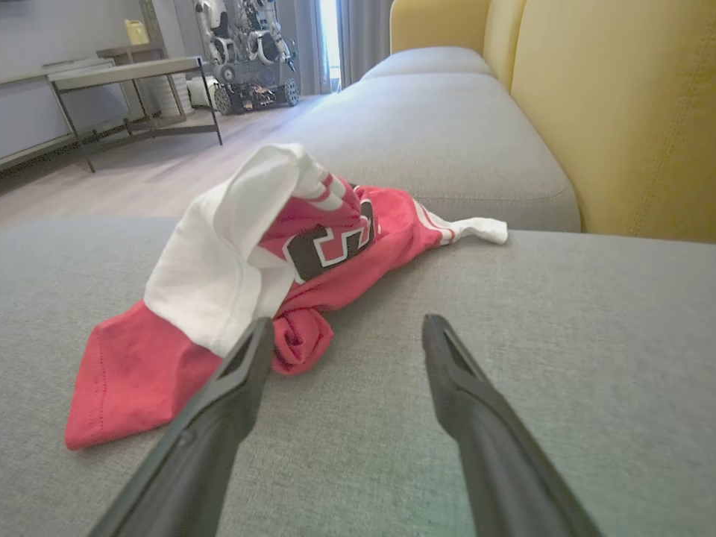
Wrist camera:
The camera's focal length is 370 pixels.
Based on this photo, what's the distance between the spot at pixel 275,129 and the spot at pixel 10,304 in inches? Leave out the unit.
95.7
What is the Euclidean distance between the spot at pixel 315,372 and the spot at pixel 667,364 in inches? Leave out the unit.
7.2
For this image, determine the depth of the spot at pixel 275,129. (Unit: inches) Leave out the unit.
98.3
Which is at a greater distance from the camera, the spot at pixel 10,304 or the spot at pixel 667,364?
spot at pixel 10,304
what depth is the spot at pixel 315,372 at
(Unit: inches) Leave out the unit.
7.6
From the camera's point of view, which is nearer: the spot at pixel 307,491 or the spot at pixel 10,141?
spot at pixel 307,491
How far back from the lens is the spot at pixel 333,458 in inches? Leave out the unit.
6.0
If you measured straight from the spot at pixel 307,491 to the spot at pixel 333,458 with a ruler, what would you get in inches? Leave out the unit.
0.7
